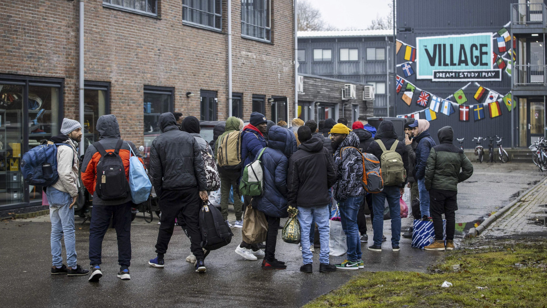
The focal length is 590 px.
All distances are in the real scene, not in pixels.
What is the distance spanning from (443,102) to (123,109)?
86.3 ft

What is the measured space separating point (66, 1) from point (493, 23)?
98.0 feet

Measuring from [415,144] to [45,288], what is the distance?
6603 mm

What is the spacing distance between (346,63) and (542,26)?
85.5 feet

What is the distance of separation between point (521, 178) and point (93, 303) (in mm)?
19039

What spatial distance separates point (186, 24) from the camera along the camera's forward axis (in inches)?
666

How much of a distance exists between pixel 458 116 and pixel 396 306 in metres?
32.5

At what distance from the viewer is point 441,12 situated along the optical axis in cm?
3690

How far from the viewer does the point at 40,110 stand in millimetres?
12799

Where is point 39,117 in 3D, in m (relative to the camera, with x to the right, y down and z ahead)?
(-5.05, -0.79, 12.79)

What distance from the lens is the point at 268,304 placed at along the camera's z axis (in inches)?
235

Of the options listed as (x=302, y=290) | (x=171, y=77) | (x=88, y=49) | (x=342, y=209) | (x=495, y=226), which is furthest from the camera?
(x=171, y=77)

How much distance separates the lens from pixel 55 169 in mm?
6902

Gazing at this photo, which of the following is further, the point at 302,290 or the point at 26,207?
the point at 26,207

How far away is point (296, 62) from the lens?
74.2ft

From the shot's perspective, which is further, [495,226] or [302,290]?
[495,226]

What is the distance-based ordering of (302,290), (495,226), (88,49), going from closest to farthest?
(302,290)
(495,226)
(88,49)

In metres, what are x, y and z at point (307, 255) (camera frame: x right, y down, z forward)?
(0.43, 1.28, 7.43)

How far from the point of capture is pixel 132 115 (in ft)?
49.2

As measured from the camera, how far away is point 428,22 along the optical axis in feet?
121

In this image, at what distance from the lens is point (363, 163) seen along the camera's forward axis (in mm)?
7770

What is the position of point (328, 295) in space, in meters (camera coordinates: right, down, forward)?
(0.58, 1.50, 6.23)

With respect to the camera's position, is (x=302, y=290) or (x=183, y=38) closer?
(x=302, y=290)
